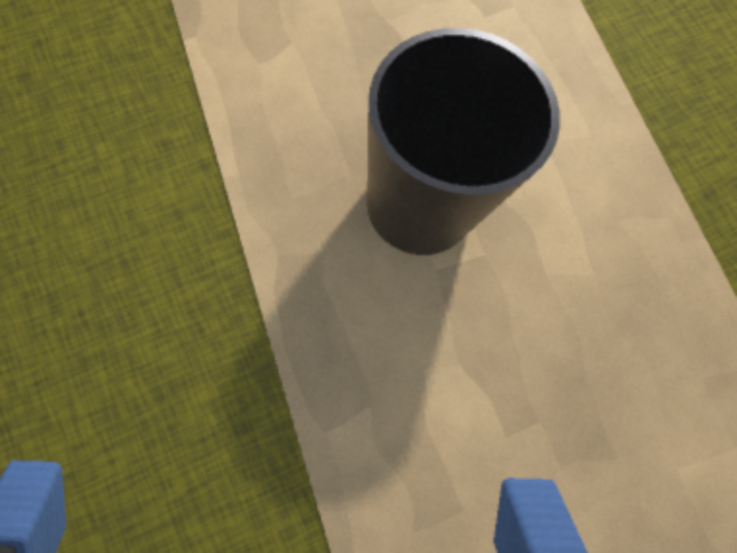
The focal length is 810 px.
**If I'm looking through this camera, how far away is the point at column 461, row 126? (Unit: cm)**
34.2 centimetres

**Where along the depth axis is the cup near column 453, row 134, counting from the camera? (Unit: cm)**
34.8 centimetres

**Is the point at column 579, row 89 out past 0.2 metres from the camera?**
Yes

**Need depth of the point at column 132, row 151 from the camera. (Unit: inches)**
14.1 inches

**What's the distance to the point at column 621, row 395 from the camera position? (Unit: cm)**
34.9 centimetres

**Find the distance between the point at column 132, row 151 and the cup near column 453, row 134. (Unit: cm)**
14.5 centimetres

